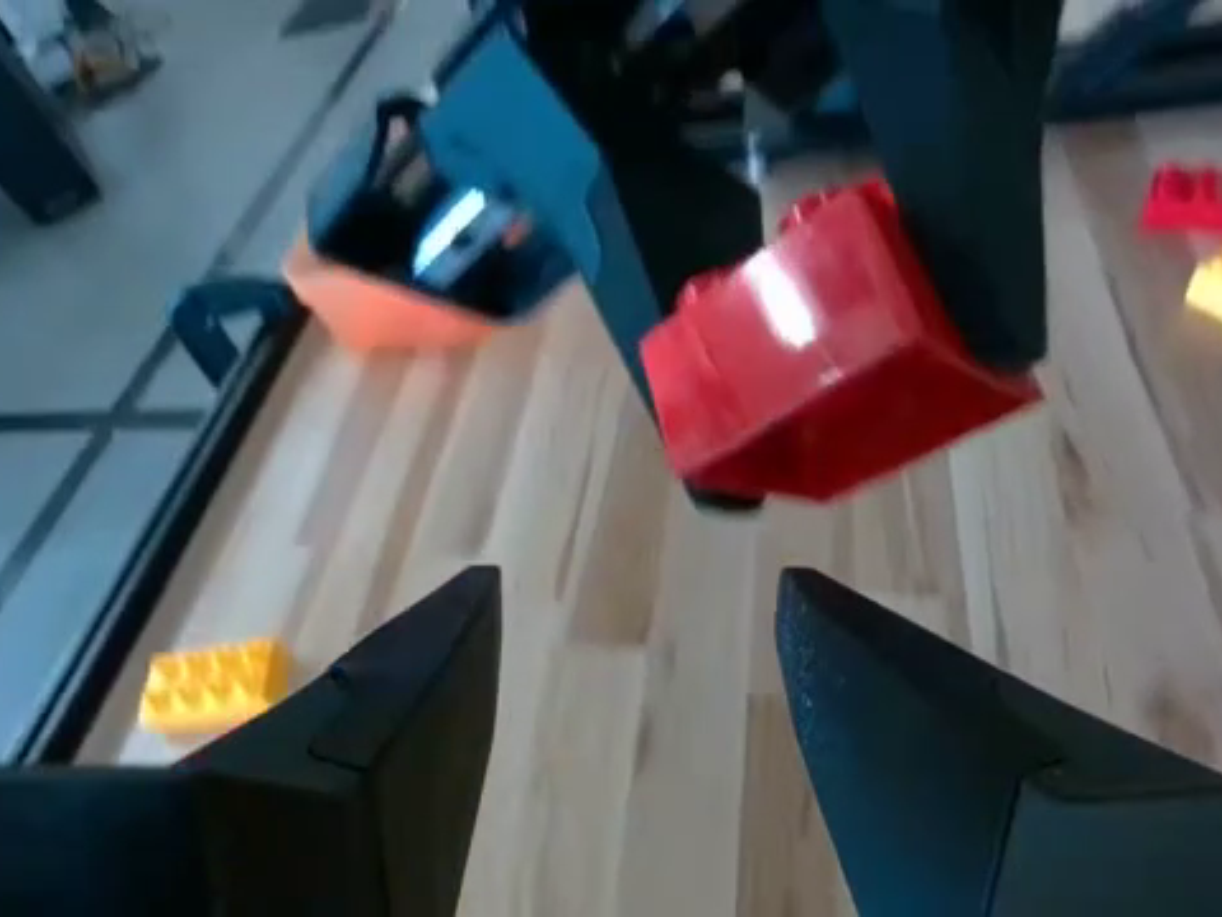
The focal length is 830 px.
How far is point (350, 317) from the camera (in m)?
0.53
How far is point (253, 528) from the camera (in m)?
0.47
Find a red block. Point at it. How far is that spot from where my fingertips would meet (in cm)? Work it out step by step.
Where the fingertips would meet: at (655, 611), depth ≈ 11.0 cm
Red block: at (813, 373), depth ≈ 8.0 cm
Forward = object depth − fingertip depth = 8.0 − 11.0 = -3.0 cm
Right of the fingertips ≈ 1.3 cm
Down from the fingertips ≈ -2.8 cm
Straight-line distance = √(forward² + right² + down²) = √((-3.0)² + 1.3² + (-2.8)²) = 4.3 cm
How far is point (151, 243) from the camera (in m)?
2.71
